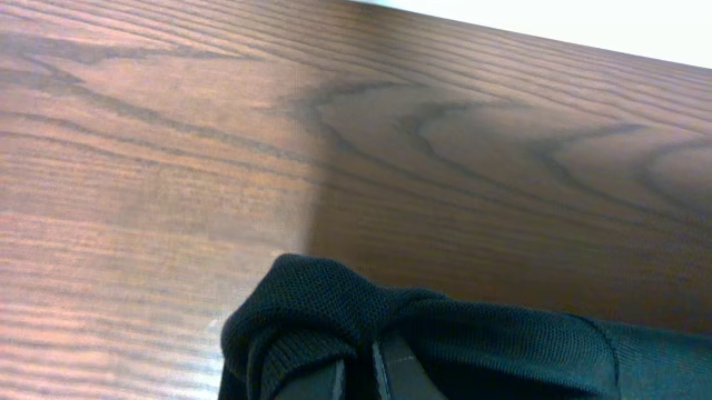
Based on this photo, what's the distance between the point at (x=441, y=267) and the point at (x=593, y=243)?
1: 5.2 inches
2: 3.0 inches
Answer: 1
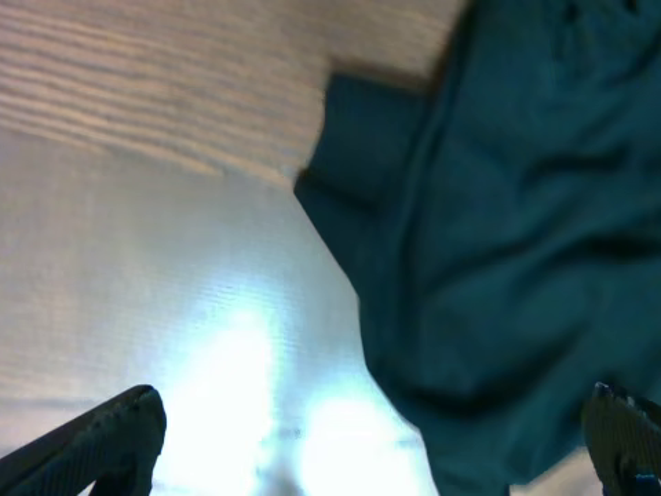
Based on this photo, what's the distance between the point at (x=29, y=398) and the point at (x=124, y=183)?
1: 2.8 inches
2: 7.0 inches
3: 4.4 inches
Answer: 2
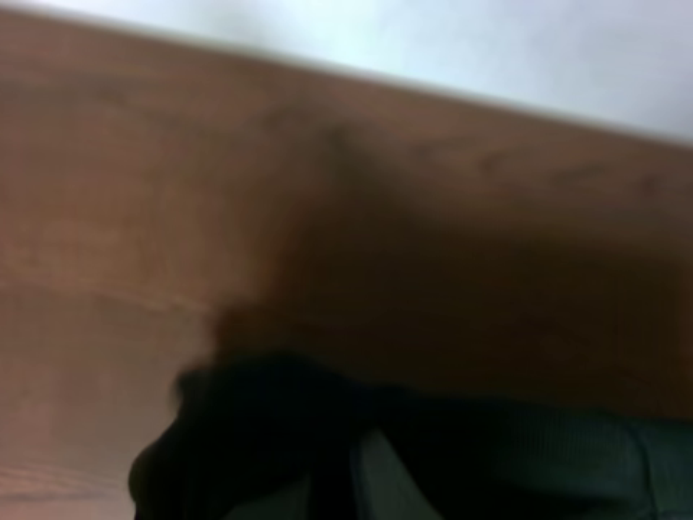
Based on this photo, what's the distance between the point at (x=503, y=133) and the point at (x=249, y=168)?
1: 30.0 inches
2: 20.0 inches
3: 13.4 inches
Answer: 3
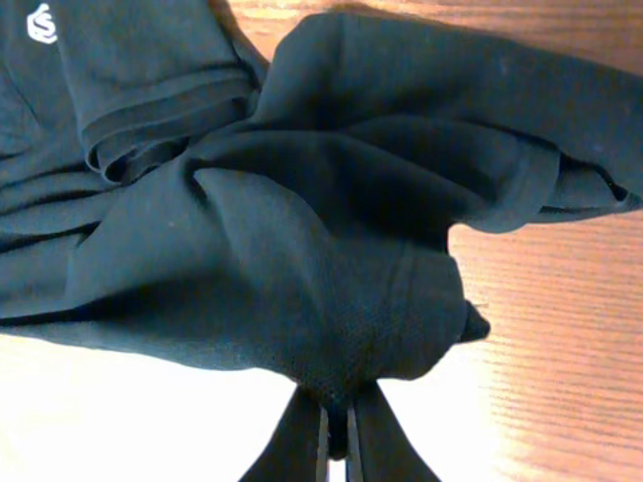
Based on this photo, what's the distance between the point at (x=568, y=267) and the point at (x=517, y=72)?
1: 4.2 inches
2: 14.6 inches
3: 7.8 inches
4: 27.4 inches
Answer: 1
